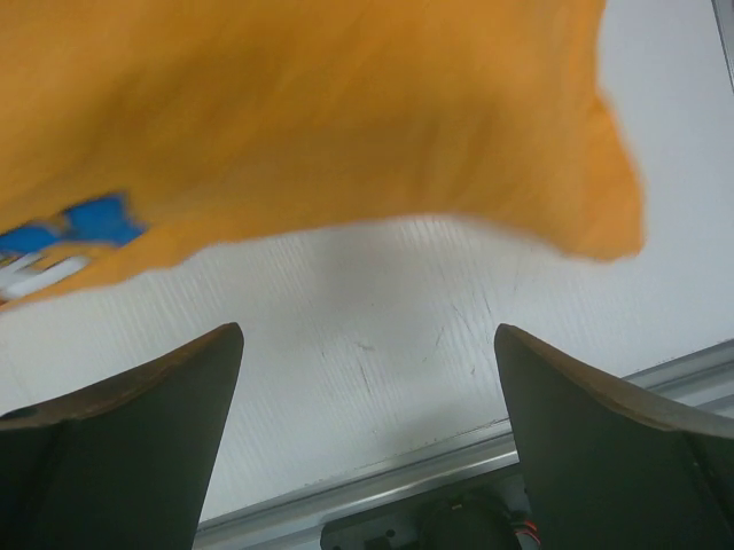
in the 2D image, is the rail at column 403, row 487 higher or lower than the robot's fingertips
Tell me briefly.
In the 2D image, the rail at column 403, row 487 appears lower than the robot's fingertips.

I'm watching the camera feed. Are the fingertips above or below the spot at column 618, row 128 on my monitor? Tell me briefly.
In the photo, the fingertips are below the spot at column 618, row 128.

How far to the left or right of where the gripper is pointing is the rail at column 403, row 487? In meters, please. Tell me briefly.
Approximately 0.028 m to the right.

